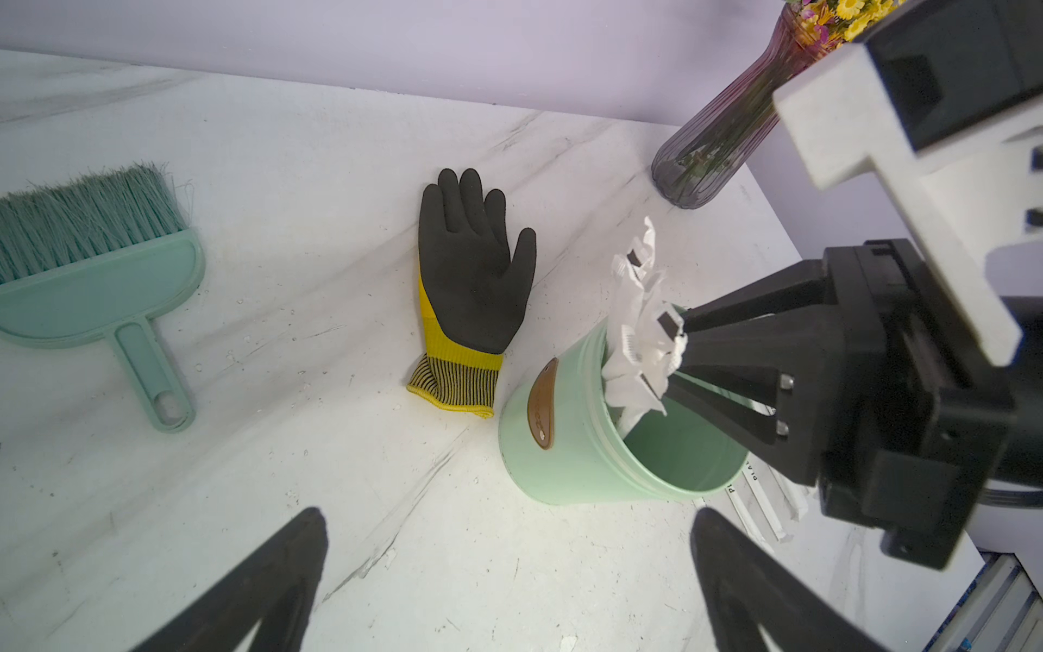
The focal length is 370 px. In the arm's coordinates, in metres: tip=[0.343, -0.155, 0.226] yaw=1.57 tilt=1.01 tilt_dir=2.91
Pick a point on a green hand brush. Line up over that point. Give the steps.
Green hand brush: pixel (99, 250)
Spot straight below the gripper: (414, 533)
Gap right in the picture: about -0.240 m
Gap up in the picture: about 0.164 m
Picture right, in the arm's axes = (cos(yaw), sin(yaw)) = (cos(1.57), sin(1.57)) = (0.001, 1.000)
Picture up, in the arm's axes = (-sin(yaw), cos(yaw)) = (-1.000, 0.001)
Move = gap right * picture right + gap up * picture up = -0.240 * (0.001, 1.000) + 0.164 * (-1.000, 0.001) = (-0.164, -0.240) m
New position = tip + move = (0.343, -0.155) + (-0.164, -0.240) = (0.179, -0.395) m
Distance to move = sqrt((-0.164)^2 + (-0.240)^2) = 0.291 m
Already lined up (within 0.02 m)? 0.291 >= 0.02, so no
